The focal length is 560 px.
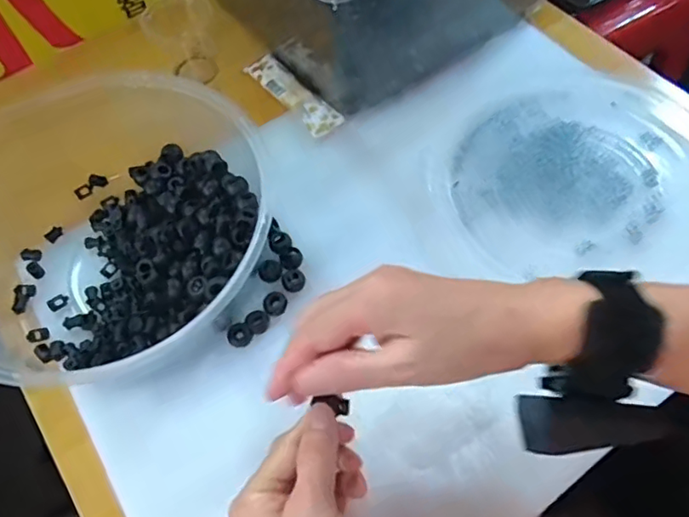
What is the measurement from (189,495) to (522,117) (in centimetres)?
41.7

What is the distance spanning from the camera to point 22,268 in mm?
461

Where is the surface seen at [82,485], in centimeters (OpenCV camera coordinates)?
(-18.2, 15.7, 38.9)

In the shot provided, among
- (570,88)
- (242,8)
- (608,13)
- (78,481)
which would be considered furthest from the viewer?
(608,13)

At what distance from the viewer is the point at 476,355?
28.5 cm

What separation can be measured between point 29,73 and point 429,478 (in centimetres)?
57.8

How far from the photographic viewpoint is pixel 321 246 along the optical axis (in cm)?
45.8

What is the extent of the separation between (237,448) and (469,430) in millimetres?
164

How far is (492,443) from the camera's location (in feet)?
1.266

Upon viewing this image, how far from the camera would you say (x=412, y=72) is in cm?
52.9

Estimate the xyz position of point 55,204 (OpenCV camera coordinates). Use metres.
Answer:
(-0.251, -0.047, 0.487)

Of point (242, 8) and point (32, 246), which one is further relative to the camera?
point (242, 8)

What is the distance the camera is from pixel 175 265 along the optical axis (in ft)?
1.395

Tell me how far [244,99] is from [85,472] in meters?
0.371

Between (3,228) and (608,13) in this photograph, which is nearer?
(3,228)

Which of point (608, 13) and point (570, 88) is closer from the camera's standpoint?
point (570, 88)

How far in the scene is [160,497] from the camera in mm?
375

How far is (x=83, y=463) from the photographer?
0.392m

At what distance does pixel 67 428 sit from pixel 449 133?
0.391 m

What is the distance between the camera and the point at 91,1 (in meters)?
0.600

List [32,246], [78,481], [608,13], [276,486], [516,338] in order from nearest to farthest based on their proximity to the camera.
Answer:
[516,338] < [276,486] < [78,481] < [32,246] < [608,13]

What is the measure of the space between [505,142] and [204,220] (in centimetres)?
27.2

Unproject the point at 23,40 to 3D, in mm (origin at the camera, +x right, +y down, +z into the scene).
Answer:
(-335, -228, 584)
